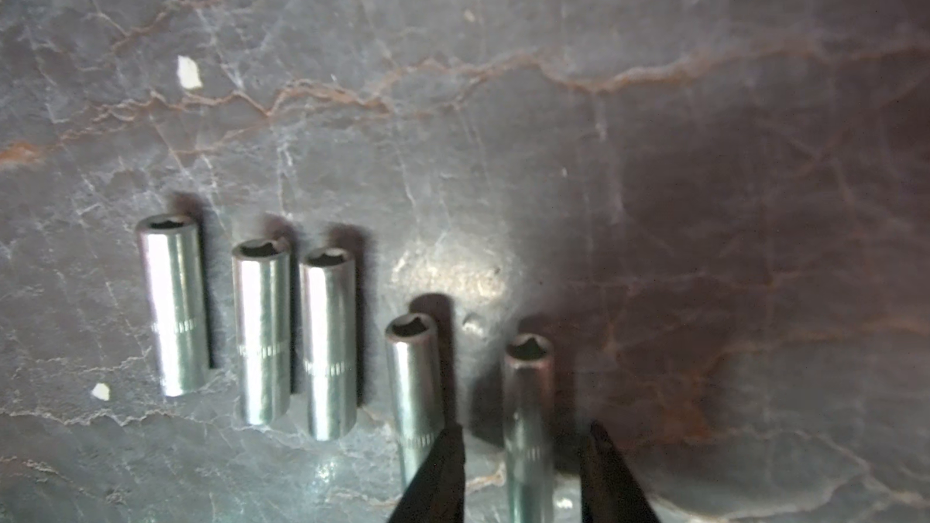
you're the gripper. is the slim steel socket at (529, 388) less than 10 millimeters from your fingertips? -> no
